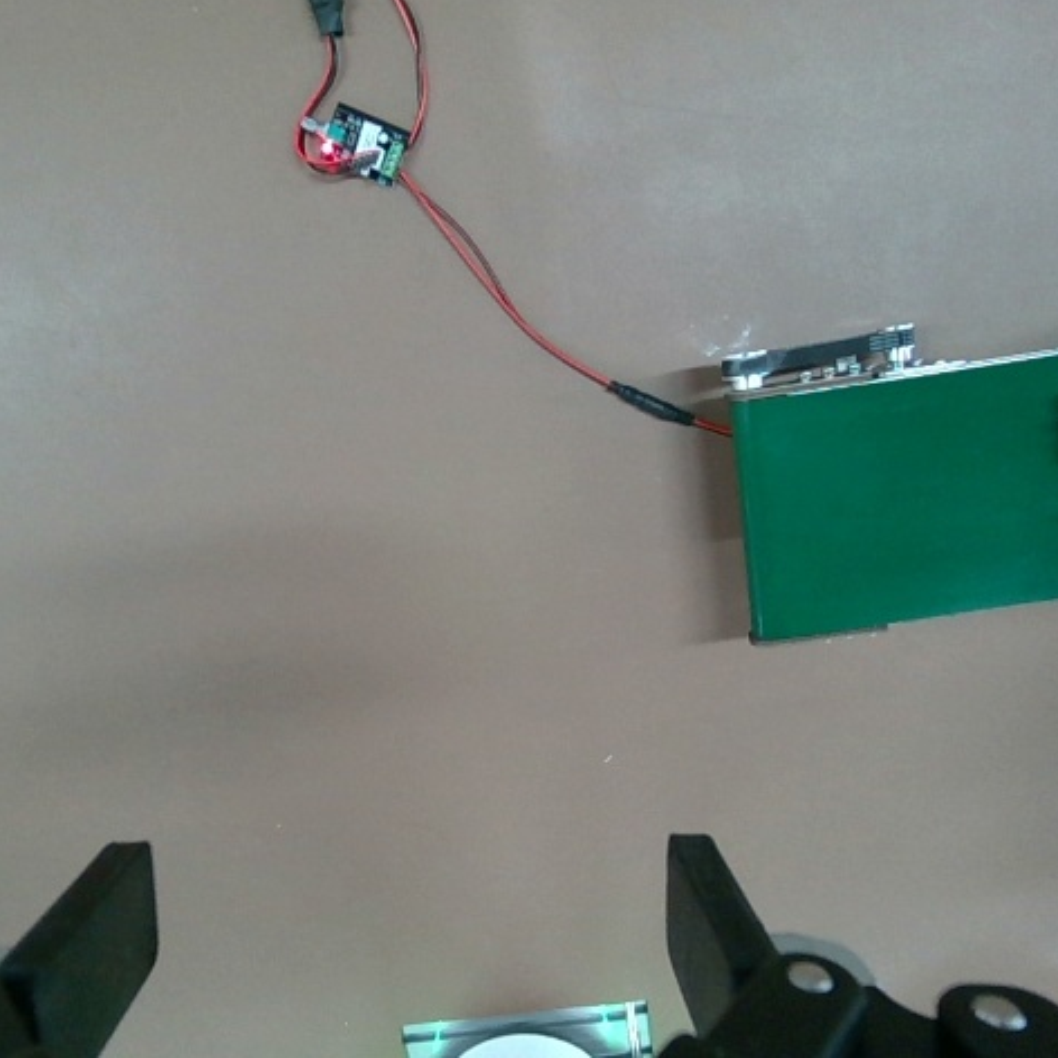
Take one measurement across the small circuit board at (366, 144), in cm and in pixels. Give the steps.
Actual size ≈ 5.0 cm
Opposite edges: (327, 125), (399, 161)
Size in pixels = √((399 - 327)² + (161 - 125)²) = 80 px
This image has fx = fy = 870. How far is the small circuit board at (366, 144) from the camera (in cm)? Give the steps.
Distance = focal length × actual size / size in pixels = 870 × 5.0 / 80 = 54.4 cm
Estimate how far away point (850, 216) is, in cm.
54.4
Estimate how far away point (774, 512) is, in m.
0.518
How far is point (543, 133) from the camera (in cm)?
53.9
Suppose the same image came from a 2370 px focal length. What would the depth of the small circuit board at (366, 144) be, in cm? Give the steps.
Distance = focal length × actual size / size in pixels = 2370 × 5.0 / 80 = 148.1 cm
